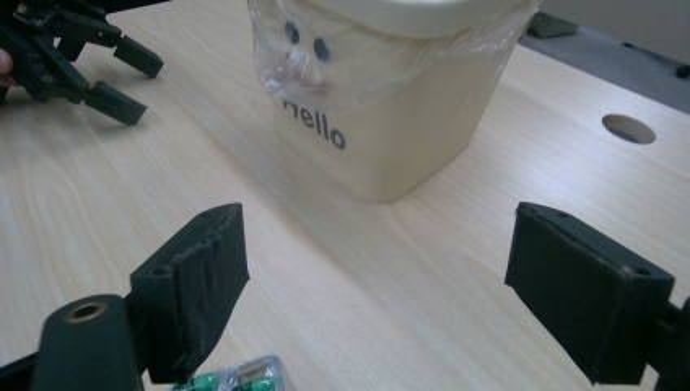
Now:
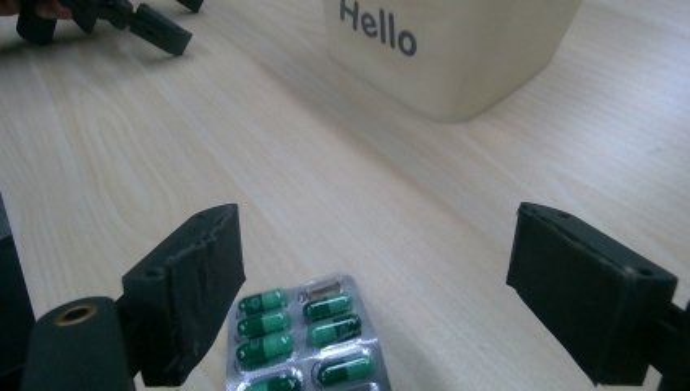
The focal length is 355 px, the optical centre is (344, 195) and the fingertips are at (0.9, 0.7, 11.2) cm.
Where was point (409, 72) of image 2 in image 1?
[341, 161]
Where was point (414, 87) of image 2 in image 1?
[346, 173]
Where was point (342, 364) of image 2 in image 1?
out of view
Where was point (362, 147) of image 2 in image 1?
[298, 227]
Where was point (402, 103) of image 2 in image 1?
[338, 183]
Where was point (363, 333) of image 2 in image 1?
out of view
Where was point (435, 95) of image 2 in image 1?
[363, 182]
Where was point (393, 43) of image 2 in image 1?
[326, 136]
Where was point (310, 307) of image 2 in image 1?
[236, 390]
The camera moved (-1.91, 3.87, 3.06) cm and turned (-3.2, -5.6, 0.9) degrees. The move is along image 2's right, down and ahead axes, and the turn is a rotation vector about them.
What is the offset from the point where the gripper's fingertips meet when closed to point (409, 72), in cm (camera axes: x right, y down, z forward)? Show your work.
In image 1: (341, 161)
Lens distortion: small
With the camera's turn undone = (341, 161) rotated by (3.2, 5.6, -0.9) degrees = (375, 140)
Parallax in y = 140 - 72 = 68 px
Pixels from centre = 140 - 195 = -55 px
Depth = (focal length · move down - pixels from centre · move ahead) / parallax = (355 · 3.87 - (-55) · 3.06) / 68 = (1373.85 - (-168.3)) / 68 = 1542.15 / 68 = 22.7 cm
Right of the camera = (x - centre x) · depth / focal length = (409 - 344) · 22.7 / 355 = 4.2 cm
Down from the camera = (y - centre y) · depth / focal length = (72 - 195) · 22.7 / 355 = -7.9 cm
From the fingertips = (right, down, depth) - fingertips = (4.2, -7.9, 22.7) - (0.9, 0.7, 11.2) = (3.3, -8.6, 11.5) cm
Between the fingers? no
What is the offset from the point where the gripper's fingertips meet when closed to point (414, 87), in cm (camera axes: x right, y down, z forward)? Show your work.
In image 1: (346, 173)
Lens distortion: small
With the camera's turn undone = (346, 173) rotated by (3.2, 5.6, -0.9) degrees = (380, 153)
Parallax in y = 153 - 87 = 66 px
Pixels from centre = 153 - 195 = -42 px
Depth = (focal length · move down - pixels from centre · move ahead) / parallax = (355 · 3.87 - (-42) · 3.06) / 66 = (1373.85 - (-128.52)) / 66 = 1502.37 / 66 = 22.8 cm
Right of the camera = (x - centre x) · depth / focal length = (414 - 344) · 22.8 / 355 = 4.5 cm
Down from the camera = (y - centre y) · depth / focal length = (87 - 195) · 22.8 / 355 = -6.9 cm
From the fingertips = (right, down, depth) - fingertips = (4.5, -6.9, 22.8) - (0.9, 0.7, 11.2) = (3.6, -7.6, 11.6) cm
Between the fingers? no
